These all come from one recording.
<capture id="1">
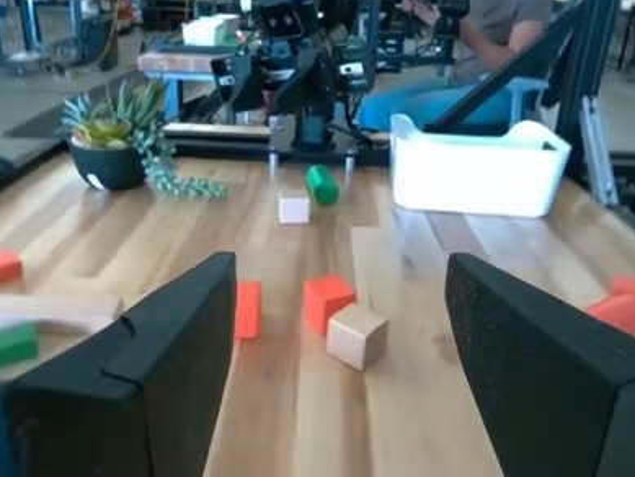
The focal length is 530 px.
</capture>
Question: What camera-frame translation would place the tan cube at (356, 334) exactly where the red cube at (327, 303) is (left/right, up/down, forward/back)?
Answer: left: 1.8 centimetres, up: 1.4 centimetres, forward: 3.2 centimetres

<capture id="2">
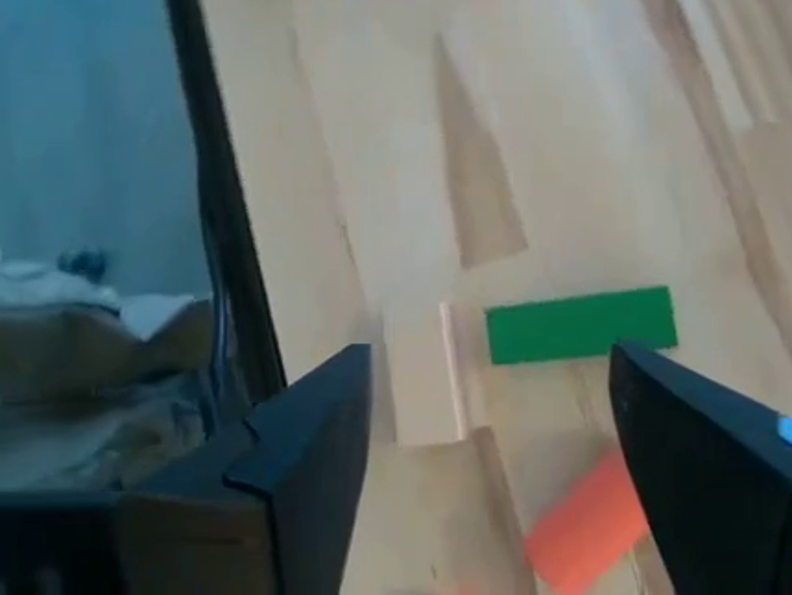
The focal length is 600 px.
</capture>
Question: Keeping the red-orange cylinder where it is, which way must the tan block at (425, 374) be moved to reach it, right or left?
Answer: right

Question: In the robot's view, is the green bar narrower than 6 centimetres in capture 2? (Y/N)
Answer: Y

